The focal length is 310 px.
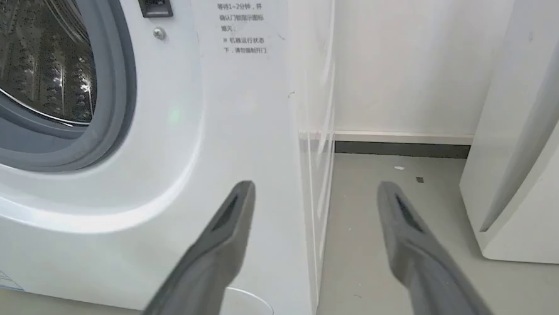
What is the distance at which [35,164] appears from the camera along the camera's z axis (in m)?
0.373

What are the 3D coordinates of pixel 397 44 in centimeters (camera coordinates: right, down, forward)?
(26.1, -24.9, 67.3)

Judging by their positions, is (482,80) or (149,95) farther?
(482,80)

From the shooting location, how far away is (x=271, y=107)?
238 millimetres

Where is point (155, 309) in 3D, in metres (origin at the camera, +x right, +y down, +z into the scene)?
(-0.027, 0.033, 0.067)

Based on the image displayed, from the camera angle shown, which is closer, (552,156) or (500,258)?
(552,156)

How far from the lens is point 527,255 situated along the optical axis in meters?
0.507

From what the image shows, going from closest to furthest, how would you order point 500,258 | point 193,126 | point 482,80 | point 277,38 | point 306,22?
point 277,38 < point 306,22 < point 193,126 < point 500,258 < point 482,80

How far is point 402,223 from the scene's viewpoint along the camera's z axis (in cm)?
8.7

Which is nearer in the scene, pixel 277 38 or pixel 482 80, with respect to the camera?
pixel 277 38

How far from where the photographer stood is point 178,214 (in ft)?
1.115

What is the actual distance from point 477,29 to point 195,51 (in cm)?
62.7

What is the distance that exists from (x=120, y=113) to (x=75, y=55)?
18.53 inches

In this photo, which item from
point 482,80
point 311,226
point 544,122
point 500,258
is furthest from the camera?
point 482,80

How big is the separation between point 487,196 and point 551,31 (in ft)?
0.956

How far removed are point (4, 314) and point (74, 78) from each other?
46.7 cm

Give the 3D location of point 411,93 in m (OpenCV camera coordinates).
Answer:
(0.318, -0.154, 0.727)

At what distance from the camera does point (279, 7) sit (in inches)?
7.75

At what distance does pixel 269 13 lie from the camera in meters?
0.200

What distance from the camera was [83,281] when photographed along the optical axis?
0.502 meters

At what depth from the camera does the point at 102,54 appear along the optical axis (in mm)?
263

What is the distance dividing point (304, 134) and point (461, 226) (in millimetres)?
529

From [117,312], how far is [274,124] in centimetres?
52.1
